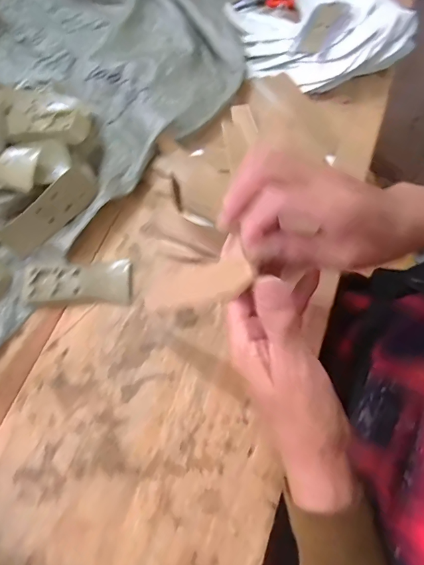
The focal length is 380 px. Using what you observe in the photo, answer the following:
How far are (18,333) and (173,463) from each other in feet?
0.59

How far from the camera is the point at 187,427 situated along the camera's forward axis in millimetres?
362

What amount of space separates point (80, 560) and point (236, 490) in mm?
129

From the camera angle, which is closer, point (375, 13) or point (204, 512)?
point (204, 512)

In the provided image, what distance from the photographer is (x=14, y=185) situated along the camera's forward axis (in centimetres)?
33.5

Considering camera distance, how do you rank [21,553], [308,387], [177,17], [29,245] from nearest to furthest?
[308,387] < [21,553] < [29,245] < [177,17]

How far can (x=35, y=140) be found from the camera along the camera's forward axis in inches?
13.61

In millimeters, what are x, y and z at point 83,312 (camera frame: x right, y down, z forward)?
(-127, 24, 377)

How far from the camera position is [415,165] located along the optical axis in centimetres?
110.1

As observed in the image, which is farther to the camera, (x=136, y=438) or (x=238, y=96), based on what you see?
(x=238, y=96)

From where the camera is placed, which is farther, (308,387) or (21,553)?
(21,553)

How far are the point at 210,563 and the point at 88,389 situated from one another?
0.16 meters

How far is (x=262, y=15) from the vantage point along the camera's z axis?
0.48 m

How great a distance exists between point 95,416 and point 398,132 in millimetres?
1058

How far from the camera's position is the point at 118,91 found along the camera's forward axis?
0.41 metres

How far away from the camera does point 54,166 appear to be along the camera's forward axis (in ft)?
1.16

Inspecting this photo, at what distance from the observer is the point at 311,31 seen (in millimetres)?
475

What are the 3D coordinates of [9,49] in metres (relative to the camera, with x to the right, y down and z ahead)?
(-0.272, -0.311, 0.434)

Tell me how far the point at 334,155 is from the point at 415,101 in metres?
0.70

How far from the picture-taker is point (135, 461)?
0.35 meters

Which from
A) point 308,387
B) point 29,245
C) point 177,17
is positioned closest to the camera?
point 308,387

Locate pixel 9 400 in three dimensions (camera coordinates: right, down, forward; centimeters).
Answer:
(-19.1, 10.3, 37.2)

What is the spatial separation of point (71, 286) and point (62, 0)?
16.33 inches
